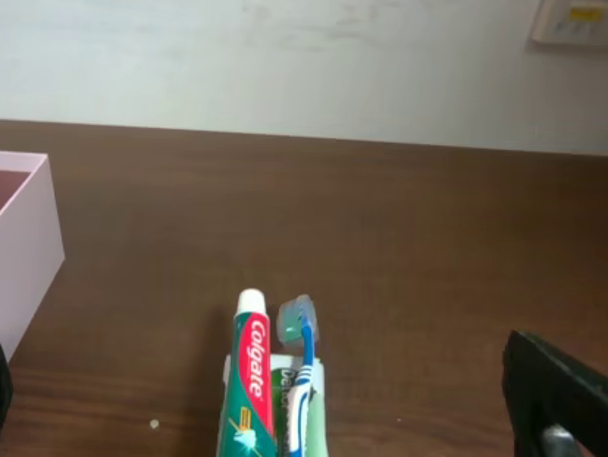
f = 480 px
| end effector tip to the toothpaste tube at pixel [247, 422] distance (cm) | 14.1 |
